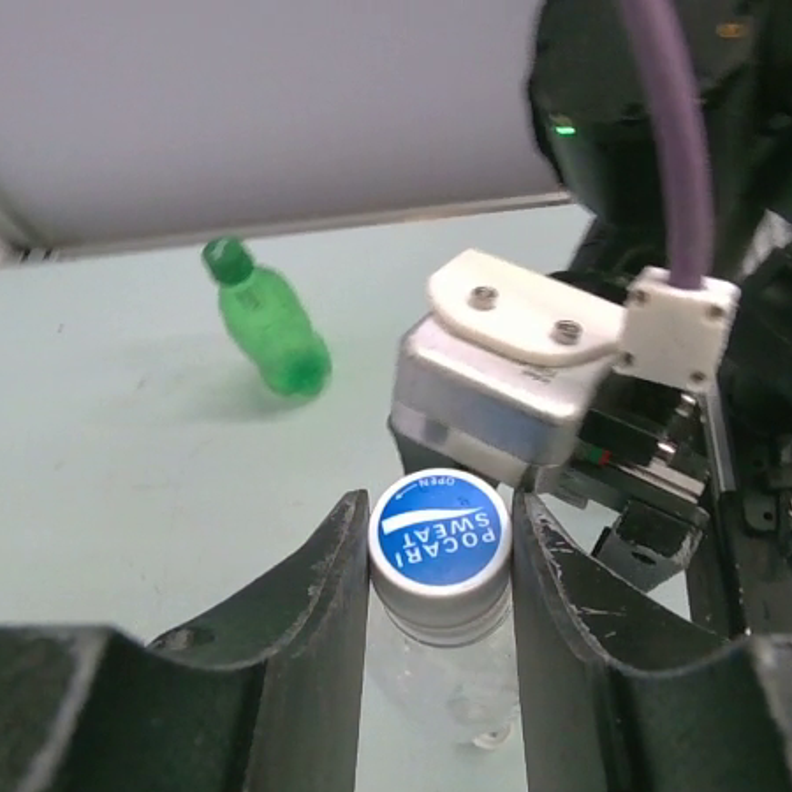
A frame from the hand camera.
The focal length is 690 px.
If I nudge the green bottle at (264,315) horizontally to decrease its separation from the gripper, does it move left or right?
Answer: right
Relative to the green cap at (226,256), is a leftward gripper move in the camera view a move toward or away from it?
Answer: toward
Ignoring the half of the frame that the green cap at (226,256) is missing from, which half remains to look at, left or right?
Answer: left
